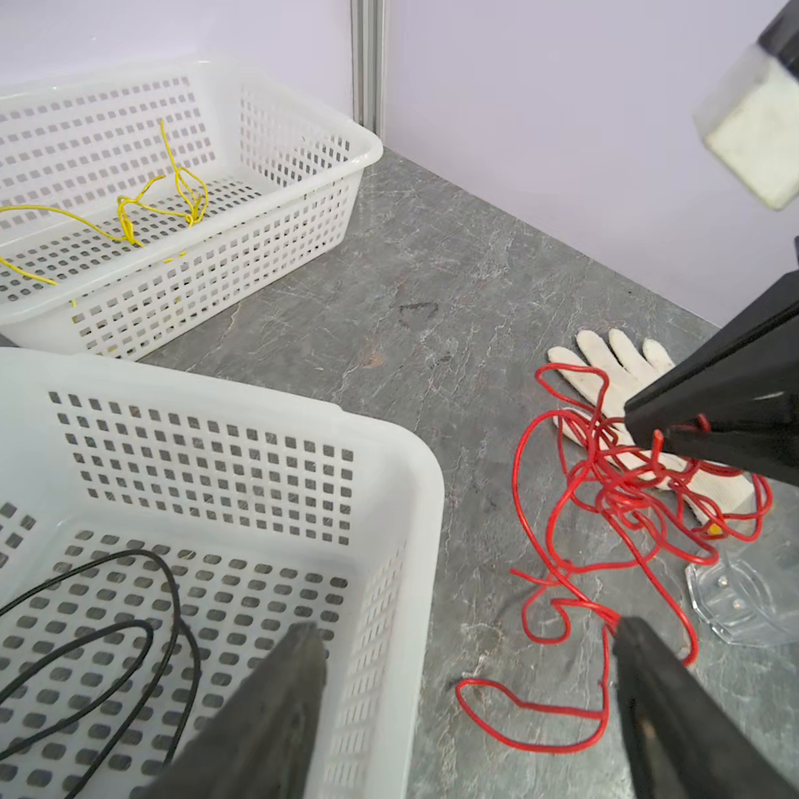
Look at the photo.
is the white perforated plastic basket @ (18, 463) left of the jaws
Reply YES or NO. YES
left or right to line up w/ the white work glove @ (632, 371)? right
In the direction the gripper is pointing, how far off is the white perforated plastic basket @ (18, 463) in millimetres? ~147 mm
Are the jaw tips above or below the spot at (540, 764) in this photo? above
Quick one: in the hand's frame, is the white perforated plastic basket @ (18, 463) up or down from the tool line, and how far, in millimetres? 57 mm down
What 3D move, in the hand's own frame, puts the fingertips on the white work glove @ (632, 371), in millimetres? 174 mm right; 94 mm down; 340 mm forward
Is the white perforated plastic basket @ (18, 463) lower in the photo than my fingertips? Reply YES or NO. NO
